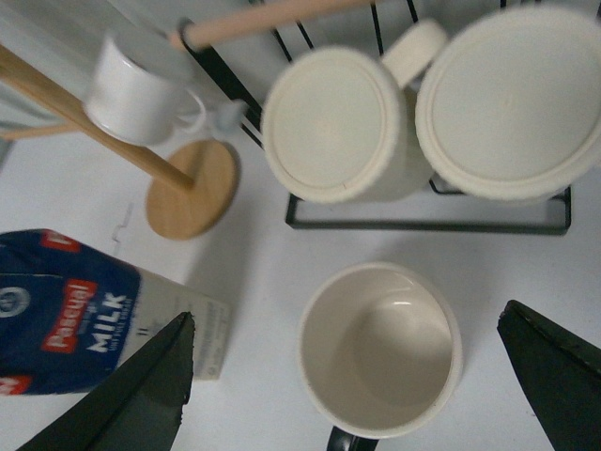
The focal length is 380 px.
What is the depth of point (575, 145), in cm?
13.3
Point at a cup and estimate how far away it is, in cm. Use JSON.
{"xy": [380, 349], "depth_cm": 27.9}
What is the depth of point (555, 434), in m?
0.082
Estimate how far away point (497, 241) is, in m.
0.273
